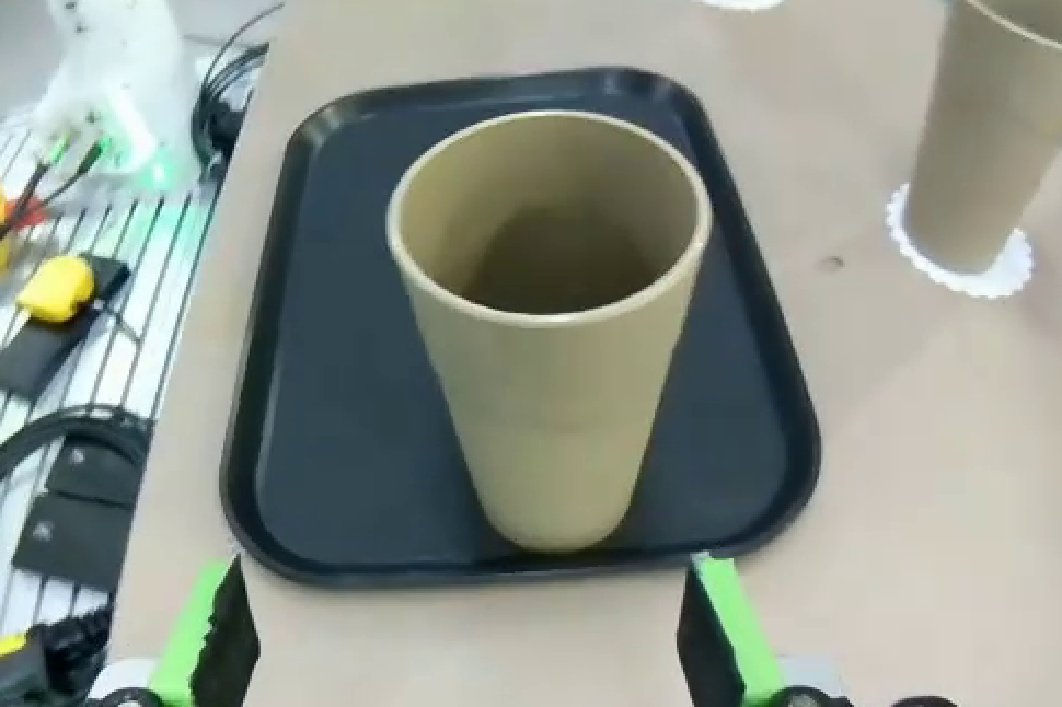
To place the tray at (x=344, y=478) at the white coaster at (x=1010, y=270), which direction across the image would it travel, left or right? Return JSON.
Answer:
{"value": "right"}
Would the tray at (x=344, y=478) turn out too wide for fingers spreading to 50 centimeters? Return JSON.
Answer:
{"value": false}
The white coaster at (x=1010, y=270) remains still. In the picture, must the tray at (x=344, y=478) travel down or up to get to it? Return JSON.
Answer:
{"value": "up"}
